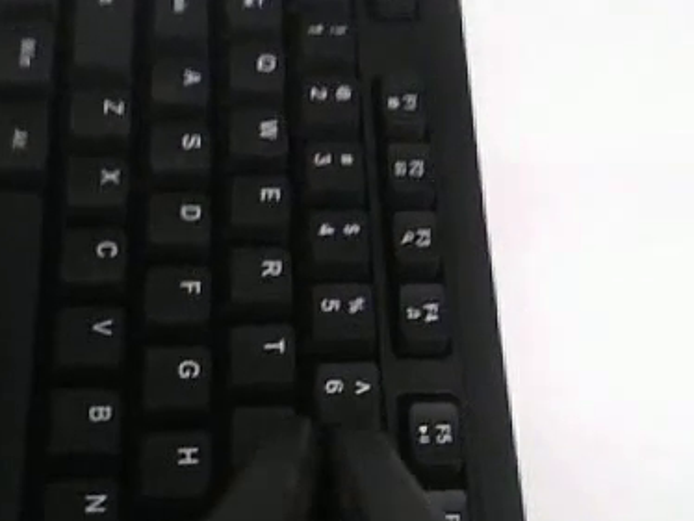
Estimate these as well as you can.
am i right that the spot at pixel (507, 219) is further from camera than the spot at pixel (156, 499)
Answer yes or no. Yes.
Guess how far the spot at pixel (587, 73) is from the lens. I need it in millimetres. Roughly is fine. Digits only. 277
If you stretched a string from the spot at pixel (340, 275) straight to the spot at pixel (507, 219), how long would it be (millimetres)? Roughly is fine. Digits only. 60
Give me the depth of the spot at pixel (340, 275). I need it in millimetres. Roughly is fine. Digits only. 217
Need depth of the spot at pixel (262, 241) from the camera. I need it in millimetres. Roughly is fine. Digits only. 218
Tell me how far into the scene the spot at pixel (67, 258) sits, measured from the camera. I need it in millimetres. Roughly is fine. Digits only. 205
